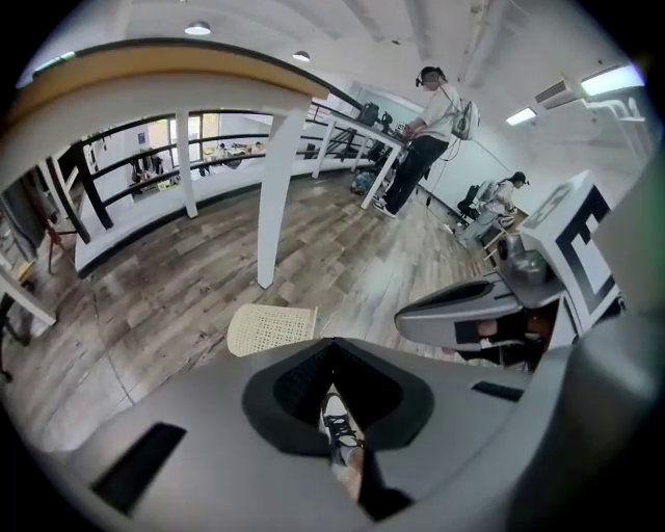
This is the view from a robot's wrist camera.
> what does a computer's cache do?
Keeps frequently used data close for faster access
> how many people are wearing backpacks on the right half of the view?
Two
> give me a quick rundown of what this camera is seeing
It's a fisheye view of an indoor workspace with a wood-plank floor, white walls and black railings along one side. Two people wearing headgear and backpacks are working at tables in the background. Grey gripper parts fill the bottom of the frame, with a shoe visible through the gap.
> how far apart the white leg at pixel 275,197 and the spot at pixel 424,267
1.40 metres
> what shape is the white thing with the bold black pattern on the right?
Boxy, like a cube
